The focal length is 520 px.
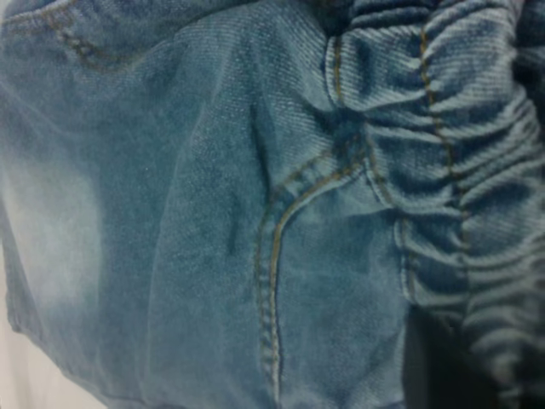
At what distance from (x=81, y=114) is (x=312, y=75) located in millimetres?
151

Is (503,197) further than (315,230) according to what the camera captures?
No

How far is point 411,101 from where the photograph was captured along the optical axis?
113 mm

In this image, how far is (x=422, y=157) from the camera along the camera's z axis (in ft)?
0.381

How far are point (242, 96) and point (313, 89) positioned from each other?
28mm

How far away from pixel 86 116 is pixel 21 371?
382 millimetres

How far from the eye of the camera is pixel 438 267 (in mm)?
125

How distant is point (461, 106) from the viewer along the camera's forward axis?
0.106 m

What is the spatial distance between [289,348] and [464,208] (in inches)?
3.52

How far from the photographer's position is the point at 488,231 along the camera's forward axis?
112 millimetres

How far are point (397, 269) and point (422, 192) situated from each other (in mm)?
25

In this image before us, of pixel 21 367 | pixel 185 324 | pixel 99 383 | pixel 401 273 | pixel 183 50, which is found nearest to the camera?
pixel 401 273

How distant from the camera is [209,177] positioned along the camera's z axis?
0.178 m

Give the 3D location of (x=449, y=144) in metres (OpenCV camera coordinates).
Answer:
(0.039, -0.014, 0.111)

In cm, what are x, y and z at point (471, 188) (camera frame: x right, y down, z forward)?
(4.3, -0.5, 11.1)

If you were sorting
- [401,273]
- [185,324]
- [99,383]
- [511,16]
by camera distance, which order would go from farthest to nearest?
[99,383], [185,324], [401,273], [511,16]

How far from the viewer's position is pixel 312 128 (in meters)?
0.135

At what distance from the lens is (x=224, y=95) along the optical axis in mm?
156

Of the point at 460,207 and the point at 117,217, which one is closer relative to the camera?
the point at 460,207

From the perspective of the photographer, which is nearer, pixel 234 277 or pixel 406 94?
pixel 406 94

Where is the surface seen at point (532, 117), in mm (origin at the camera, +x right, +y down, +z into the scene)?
(51, -18, 100)

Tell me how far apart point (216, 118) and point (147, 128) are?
0.065 metres

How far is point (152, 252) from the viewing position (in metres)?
0.243
